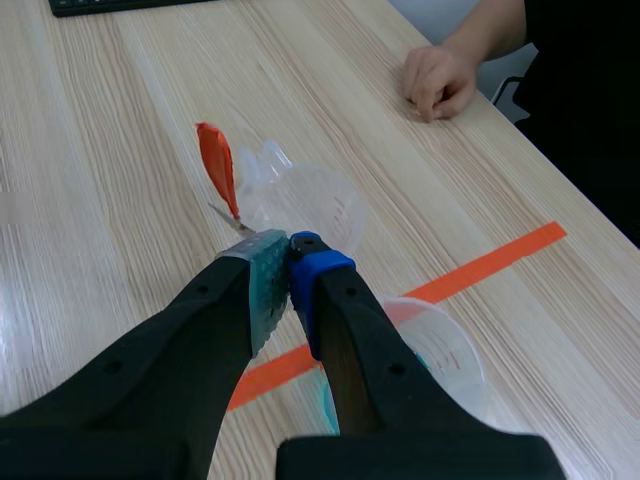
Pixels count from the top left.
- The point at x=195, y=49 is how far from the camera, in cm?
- 49.2 centimetres
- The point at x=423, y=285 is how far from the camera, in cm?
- 35.8 centimetres
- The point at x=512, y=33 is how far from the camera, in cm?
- 55.9 centimetres
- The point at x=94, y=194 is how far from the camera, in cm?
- 36.5 centimetres
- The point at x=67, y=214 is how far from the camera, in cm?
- 35.1 centimetres
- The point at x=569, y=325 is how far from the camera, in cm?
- 35.5 centimetres
